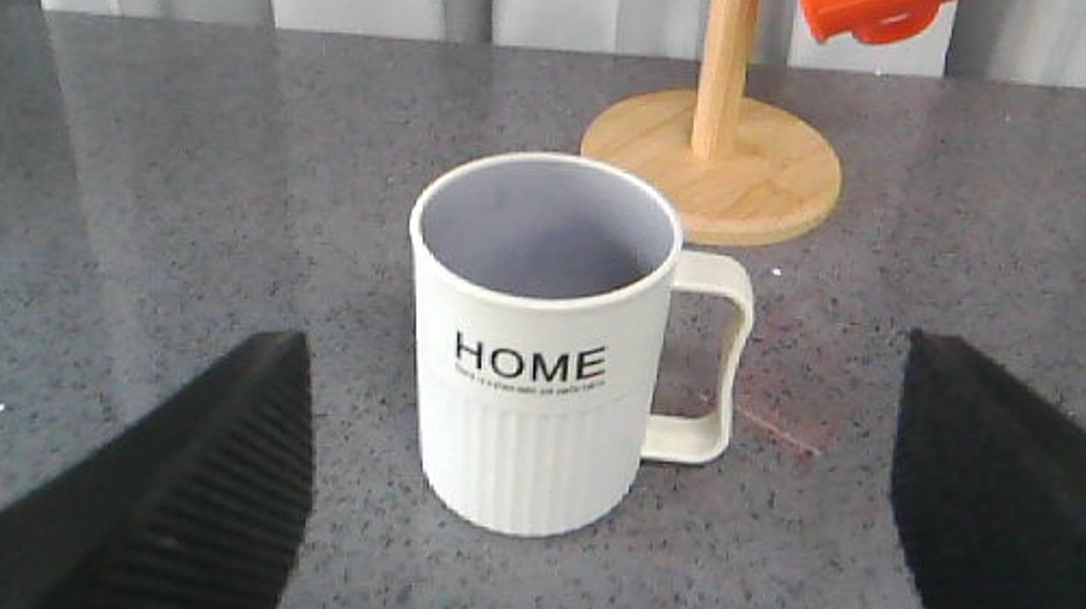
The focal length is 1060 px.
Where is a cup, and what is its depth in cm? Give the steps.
Position in the image: (551, 258)
Edge pixels: (576, 156), (592, 522)
Size in pixels = sqrt((592 - 576)^2 + (522 - 156)^2) = 366 px
Physical size ≈ 11.9 cm
Distance = focal length * physical size / size in pixels = 1060 * 11.9 / 366 = 34.5 cm
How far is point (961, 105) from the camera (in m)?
0.64
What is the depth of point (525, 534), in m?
0.34
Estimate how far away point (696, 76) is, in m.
0.64
